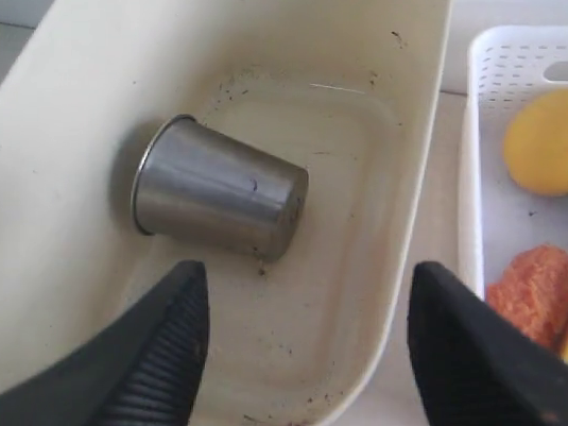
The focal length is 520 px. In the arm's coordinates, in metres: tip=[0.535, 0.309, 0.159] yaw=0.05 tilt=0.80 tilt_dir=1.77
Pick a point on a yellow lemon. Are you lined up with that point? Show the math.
Yellow lemon: pixel (567, 139)
Spot straight below the gripper: (351, 356)
Offset right in the picture: about 0.119 m
Offset up in the picture: about 0.105 m
Picture right, in the arm's axes = (cos(yaw), sin(yaw)) = (cos(0.05), sin(0.05)) = (0.999, 0.050)
Picture up, in the arm's axes = (-sin(yaw), cos(yaw)) = (-0.050, 0.999)
Move = offset right * picture right + offset up * picture up = 0.119 * (0.999, 0.050) + 0.105 * (-0.050, 0.999) = (0.114, 0.111) m
New position = tip + move = (0.535, 0.309) + (0.114, 0.111) = (0.649, 0.420) m
Length of the move = sqrt(0.114^2 + 0.111^2) = 0.159 m
Lined up (within 0.02 m)? 0.159 >= 0.02, so no
